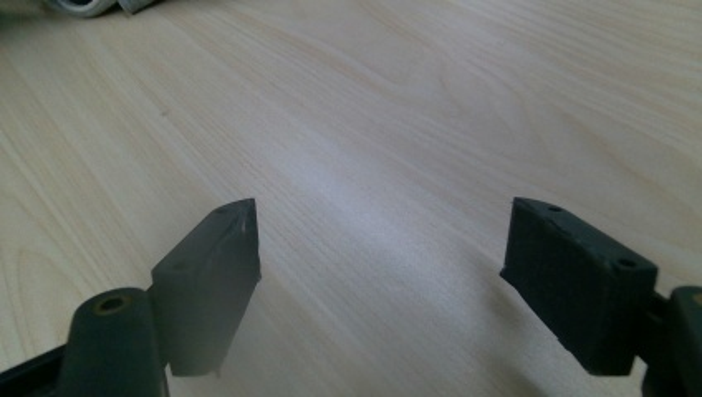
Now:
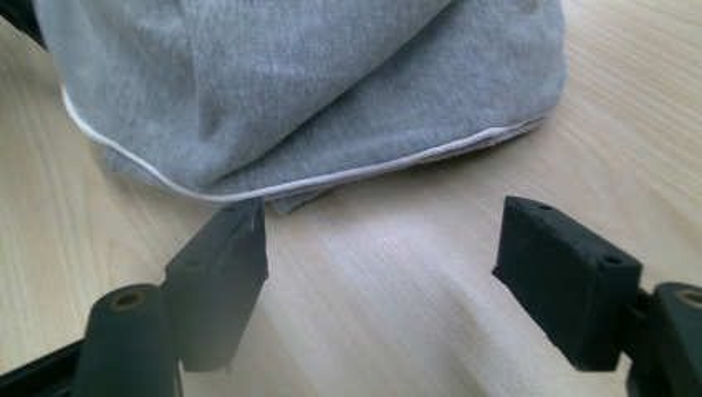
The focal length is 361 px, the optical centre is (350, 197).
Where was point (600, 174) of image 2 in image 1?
[512, 106]
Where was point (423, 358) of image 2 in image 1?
[336, 315]
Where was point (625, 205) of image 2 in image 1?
[538, 133]
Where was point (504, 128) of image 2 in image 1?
moved
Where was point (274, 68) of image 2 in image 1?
moved
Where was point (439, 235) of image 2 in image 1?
[350, 191]
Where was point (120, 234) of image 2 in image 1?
[29, 240]
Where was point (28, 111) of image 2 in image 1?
out of view
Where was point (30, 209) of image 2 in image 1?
out of view
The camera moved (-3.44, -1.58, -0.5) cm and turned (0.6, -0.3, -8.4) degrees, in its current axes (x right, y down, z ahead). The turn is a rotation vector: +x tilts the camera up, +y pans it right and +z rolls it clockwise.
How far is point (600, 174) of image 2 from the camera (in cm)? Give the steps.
In image 1: (512, 106)
Lens distortion: small
Without the rotation = (512, 106) rotated by (-0.6, 0.3, 8.4) degrees = (525, 135)
Shift in x = 525 - 600 = -75 px
Pixels from centre = 525 - 350 = 175 px
Depth = (focal length × move right - pixels from centre × move ahead) / shift = (361 × (-3.44) - 175 × (-0.5)) / (-75) = (-1241.84 - (-87.5)) / (-75) = -1154.34 / (-75) = 15.4 cm
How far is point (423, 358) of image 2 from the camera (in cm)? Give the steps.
In image 1: (336, 315)
Lens distortion: small
Without the rotation = (336, 315) rotated by (-0.6, 0.3, 8.4) degrees = (320, 316)
Shift in x = 320 - 423 = -103 px
Pixels from centre = 320 - 350 = -30 px
Depth = (focal length × move right - pixels from centre × move ahead) / shift = (361 × (-3.44) - (-30) × (-0.5)) / (-103) = (-1241.84 - 15) / (-103) = -1256.84 / (-103) = 12.2 cm
